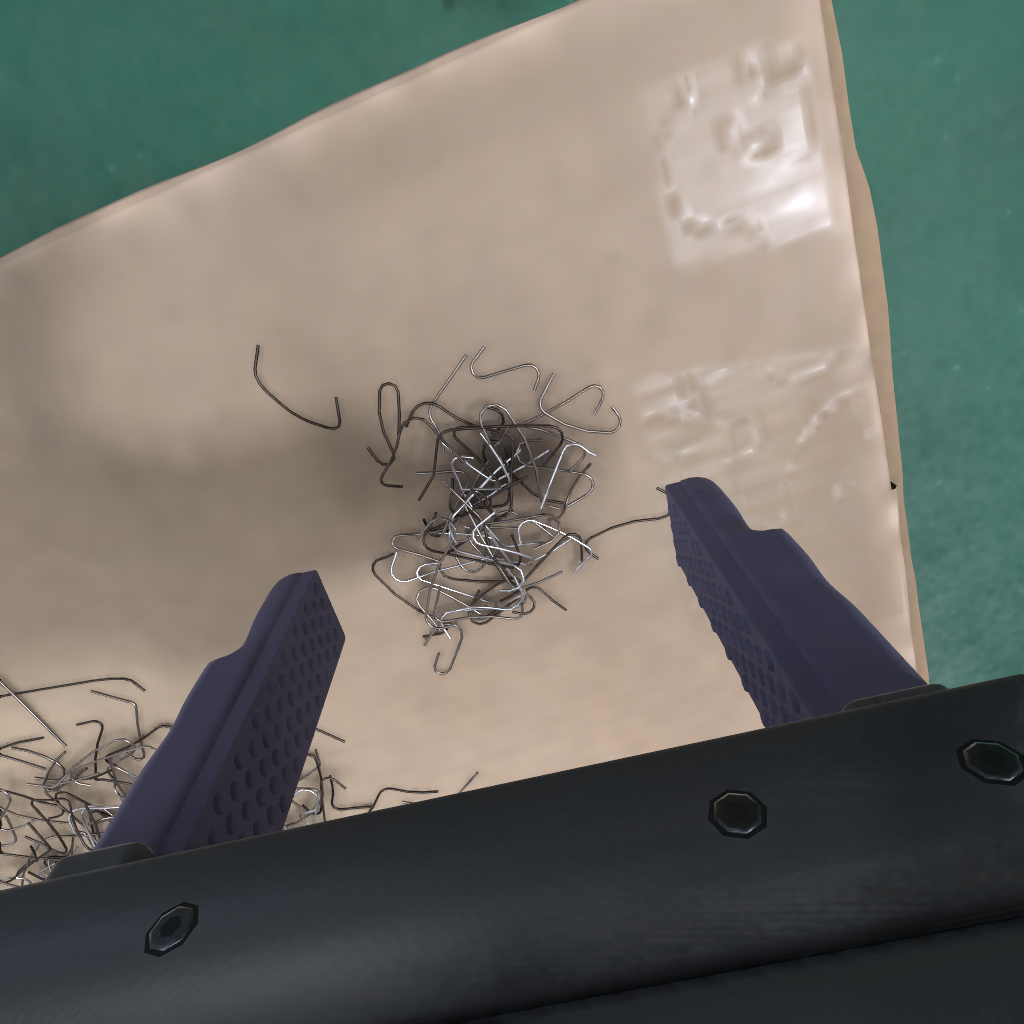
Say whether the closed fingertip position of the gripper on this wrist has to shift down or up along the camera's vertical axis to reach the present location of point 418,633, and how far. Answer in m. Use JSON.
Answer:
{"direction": "down", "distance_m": 0.029}

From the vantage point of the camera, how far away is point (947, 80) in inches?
32.12

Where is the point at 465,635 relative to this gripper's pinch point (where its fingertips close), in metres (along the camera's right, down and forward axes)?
(-0.012, 0.029, 0.070)

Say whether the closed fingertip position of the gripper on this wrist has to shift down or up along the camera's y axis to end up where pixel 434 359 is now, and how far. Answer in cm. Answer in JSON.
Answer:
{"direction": "up", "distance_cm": 5.4}

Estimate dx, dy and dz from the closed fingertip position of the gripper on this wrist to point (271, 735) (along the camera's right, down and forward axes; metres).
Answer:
(-0.037, 0.026, -0.040)

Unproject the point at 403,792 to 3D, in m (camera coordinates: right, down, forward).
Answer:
(-0.041, 0.106, 0.251)

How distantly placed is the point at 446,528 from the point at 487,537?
0.013m

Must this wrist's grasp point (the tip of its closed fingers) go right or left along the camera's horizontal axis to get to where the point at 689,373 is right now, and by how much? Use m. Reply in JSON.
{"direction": "right", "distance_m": 0.053}

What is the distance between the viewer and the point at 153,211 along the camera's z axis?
166mm

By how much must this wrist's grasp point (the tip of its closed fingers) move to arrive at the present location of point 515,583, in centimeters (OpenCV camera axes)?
(0.4, 1.0, 5.3)

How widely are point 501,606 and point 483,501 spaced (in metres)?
0.039

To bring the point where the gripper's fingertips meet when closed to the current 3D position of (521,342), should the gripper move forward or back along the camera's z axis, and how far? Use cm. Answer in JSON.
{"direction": "forward", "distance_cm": 3.0}

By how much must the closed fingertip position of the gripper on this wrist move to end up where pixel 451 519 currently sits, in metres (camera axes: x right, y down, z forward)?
(-0.015, -0.010, 0.046)

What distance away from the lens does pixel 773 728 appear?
0.062m

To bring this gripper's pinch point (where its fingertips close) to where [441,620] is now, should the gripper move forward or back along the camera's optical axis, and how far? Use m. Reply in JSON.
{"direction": "forward", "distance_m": 0.058}

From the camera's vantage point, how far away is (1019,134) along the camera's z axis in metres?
0.843

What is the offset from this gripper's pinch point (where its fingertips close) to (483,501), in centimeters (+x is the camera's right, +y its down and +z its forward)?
(-0.5, -1.5, 3.9)

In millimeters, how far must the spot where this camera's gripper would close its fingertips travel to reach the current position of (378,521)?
64

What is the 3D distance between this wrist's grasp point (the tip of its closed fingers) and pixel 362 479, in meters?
0.065

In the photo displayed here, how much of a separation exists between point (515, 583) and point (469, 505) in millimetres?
29
